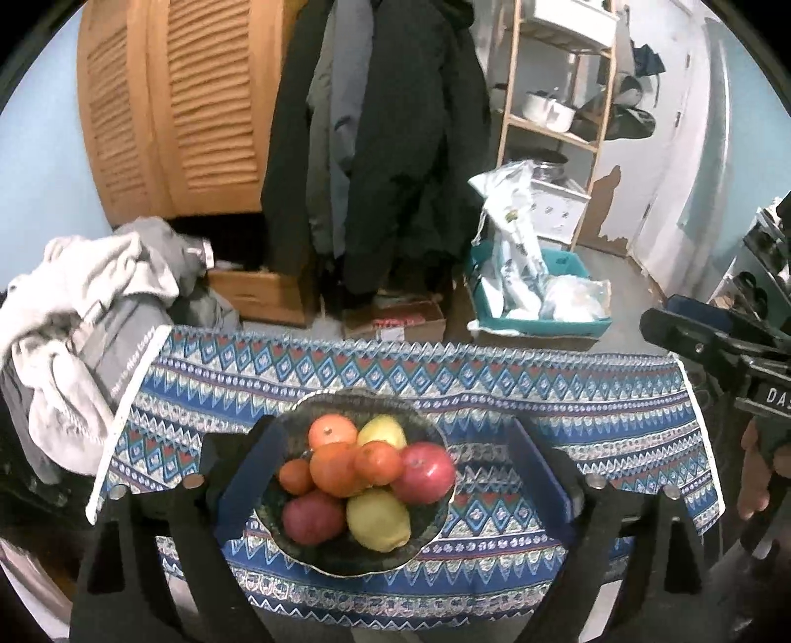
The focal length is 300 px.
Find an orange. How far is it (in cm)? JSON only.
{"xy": [377, 461], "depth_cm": 27.3}
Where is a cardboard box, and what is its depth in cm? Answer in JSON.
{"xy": [418, 322], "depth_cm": 85.2}
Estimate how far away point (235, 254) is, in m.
0.877
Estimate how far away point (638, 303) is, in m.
1.257
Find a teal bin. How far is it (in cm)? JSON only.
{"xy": [561, 262], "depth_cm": 76.8}
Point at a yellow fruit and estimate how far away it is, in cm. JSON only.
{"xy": [377, 519], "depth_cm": 27.6}
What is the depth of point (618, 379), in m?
0.469
